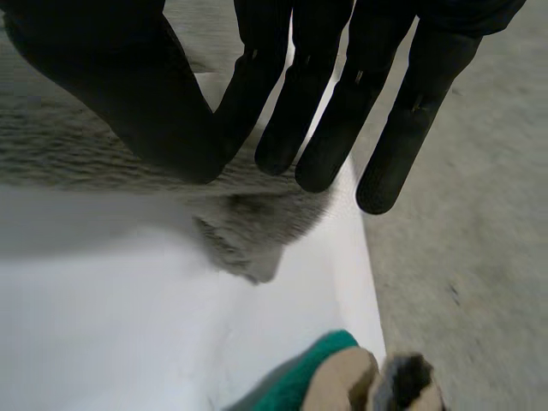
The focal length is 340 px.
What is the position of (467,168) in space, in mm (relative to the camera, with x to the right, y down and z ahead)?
(274, -48, 466)

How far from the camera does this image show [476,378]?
0.444 m

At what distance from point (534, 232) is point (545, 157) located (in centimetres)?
9.5

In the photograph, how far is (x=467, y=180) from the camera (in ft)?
1.526

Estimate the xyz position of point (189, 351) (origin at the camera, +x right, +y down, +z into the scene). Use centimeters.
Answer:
(-4.3, 7.8, 17.7)

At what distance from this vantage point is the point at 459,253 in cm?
46.4

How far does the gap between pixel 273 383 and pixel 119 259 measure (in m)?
0.142

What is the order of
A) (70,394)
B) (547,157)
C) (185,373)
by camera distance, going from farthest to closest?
(547,157), (185,373), (70,394)

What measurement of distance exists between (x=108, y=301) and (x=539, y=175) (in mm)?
504

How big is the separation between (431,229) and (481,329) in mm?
144

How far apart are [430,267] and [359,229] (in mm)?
113

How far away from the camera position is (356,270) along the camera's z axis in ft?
1.465

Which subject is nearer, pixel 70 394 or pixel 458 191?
pixel 70 394

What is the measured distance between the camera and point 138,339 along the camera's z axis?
155 mm

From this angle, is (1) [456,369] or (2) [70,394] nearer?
(2) [70,394]

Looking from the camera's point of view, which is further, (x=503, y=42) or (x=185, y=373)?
(x=503, y=42)

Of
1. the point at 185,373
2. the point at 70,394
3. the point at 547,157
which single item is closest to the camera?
the point at 70,394

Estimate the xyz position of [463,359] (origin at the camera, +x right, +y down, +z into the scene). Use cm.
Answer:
(26.1, 21.2, 45.3)

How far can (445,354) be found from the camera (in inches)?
18.28

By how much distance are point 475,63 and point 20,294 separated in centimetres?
56.3

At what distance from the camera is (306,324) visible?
0.934ft

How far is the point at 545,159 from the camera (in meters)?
0.423

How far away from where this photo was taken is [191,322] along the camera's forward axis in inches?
7.12
